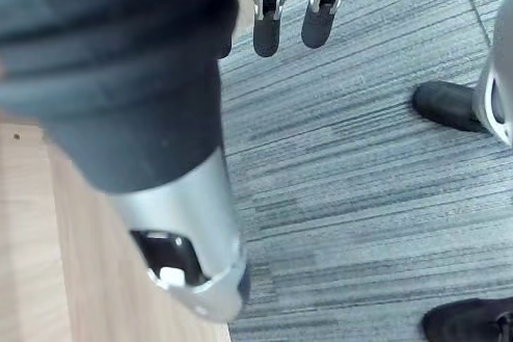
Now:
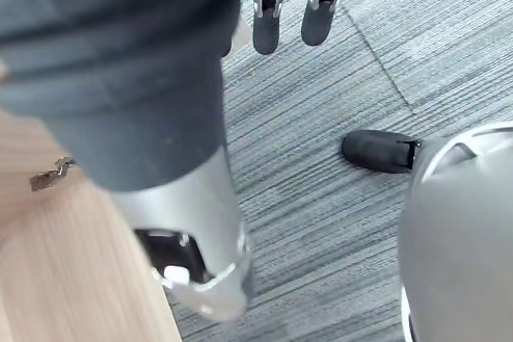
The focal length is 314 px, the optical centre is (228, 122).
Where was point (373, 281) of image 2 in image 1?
[415, 231]
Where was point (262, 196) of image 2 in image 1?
[315, 133]
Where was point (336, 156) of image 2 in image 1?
[404, 105]
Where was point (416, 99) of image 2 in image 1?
hidden
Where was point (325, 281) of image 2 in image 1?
[364, 223]
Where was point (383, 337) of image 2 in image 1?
[414, 284]
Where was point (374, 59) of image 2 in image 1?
[471, 9]
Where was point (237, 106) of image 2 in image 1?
hidden
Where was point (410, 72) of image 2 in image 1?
hidden
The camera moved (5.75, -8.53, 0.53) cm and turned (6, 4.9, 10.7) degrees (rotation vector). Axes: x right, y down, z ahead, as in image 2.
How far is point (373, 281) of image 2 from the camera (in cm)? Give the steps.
Same point in image 1: (415, 231)
Lens distortion: small
Without the rotation = (415, 231) rotated by (-6, -4.9, -10.7) degrees = (406, 228)
Disparity in y = 228 - 281 = -53 px
Pixels from centre = 228 - 122 = 106 px
Depth = (focal length × move down - pixels from centre × move ahead) / disparity = (314 × (-8.53) - 106 × 0.53) / (-53) = (-2678.42 - 56.18) / (-53) = -2734.6 / (-53) = 51.6 cm
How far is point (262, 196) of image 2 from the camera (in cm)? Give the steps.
Same point in image 1: (315, 133)
Lens distortion: small
Without the rotation = (315, 133) rotated by (-6, -4.9, -10.7) degrees = (291, 152)
Disparity in y = 152 - 196 = -44 px
Pixels from centre = 152 - 122 = 30 px
Depth = (focal length × move down - pixels from centre × move ahead) / disparity = (314 × (-8.53) - 30 × 0.53) / (-44) = (-2678.42 - 15.9) / (-44) = -2694.32 / (-44) = 61.2 cm
